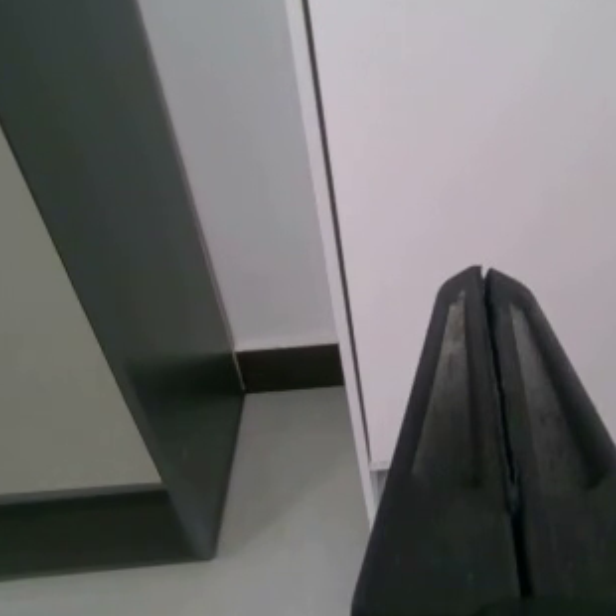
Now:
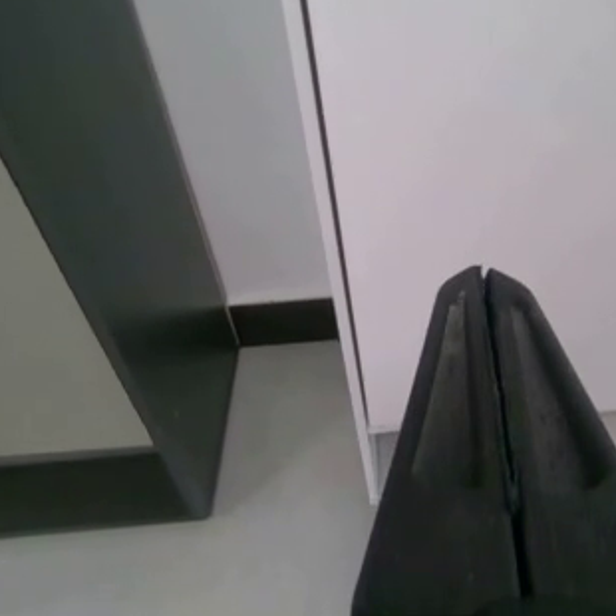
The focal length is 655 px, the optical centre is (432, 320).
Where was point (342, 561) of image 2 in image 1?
[344, 601]
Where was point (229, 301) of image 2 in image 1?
[236, 346]
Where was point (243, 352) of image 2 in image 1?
[249, 398]
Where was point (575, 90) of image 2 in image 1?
[558, 136]
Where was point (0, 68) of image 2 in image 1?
[37, 121]
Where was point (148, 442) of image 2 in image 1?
[156, 479]
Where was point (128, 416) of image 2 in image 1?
[137, 450]
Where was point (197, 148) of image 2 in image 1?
[210, 200]
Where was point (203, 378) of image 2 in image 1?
[210, 420]
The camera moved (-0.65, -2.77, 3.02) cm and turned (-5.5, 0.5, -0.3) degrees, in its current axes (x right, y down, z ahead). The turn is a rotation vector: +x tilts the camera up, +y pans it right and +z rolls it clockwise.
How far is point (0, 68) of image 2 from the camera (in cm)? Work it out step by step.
Same point in image 1: (37, 121)
Lens distortion: small
With the camera's turn undone = (37, 121) rotated by (5.5, -0.5, 0.3) degrees = (16, 47)
Parallax in y = 47 - 68 = -21 px
Pixels from centre = 47 - 320 = -273 px
Depth = (focal length * move down - pixels from centre * move ahead) / parallax = (655 * (-2.77) - (-273) * 3.02) / (-21) = (-1814.35 - (-824.46)) / (-21) = -989.89 / (-21) = 47.1 cm
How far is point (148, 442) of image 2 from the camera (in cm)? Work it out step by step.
Same point in image 1: (156, 479)
Lens distortion: small
With the camera's turn undone = (156, 479) rotated by (5.5, -0.5, 0.3) degrees = (154, 413)
Parallax in y = 413 - 442 = -29 px
Pixels from centre = 413 - 320 = 93 px
Depth = (focal length * move down - pixels from centre * move ahead) / parallax = (655 * (-2.77) - 93 * 3.02) / (-29) = (-1814.35 - 280.86) / (-29) = -2095.21 / (-29) = 72.2 cm
